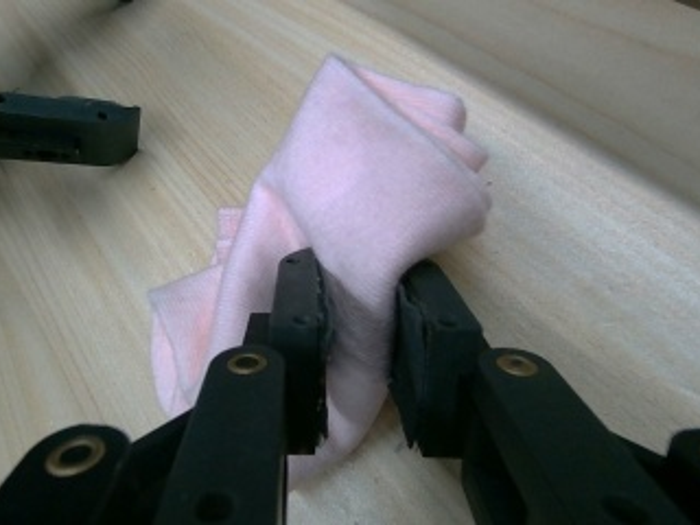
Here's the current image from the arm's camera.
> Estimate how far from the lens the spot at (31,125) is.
0.130 m.
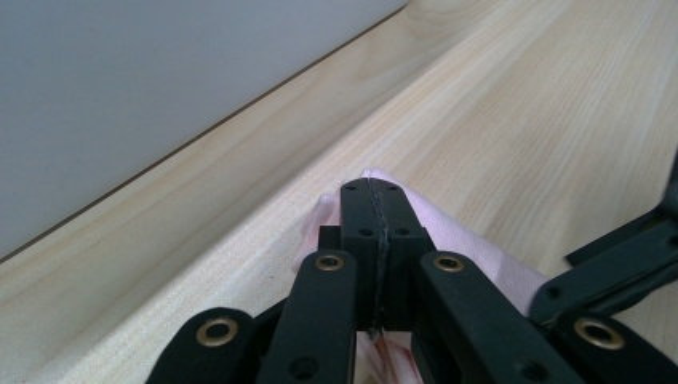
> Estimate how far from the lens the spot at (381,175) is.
0.144 m.
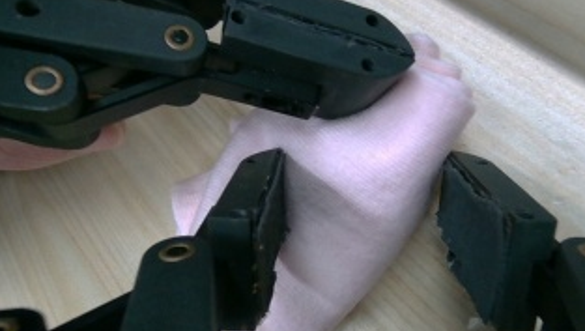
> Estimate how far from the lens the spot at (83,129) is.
0.077 m.
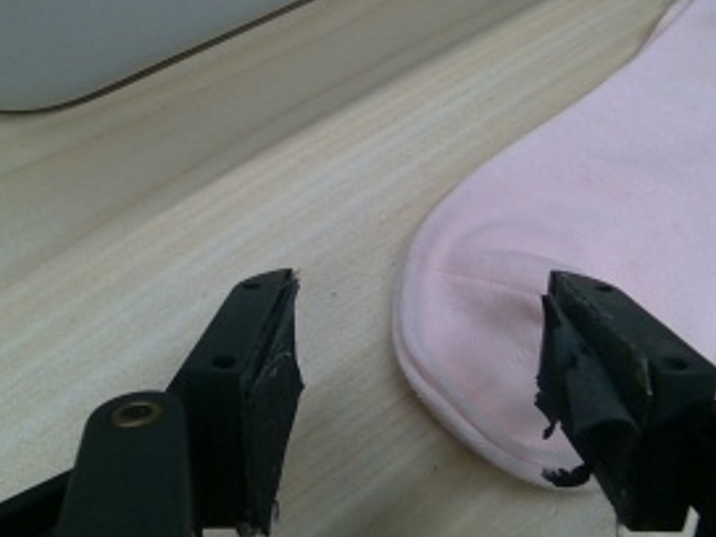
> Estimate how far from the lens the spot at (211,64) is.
0.165 m.
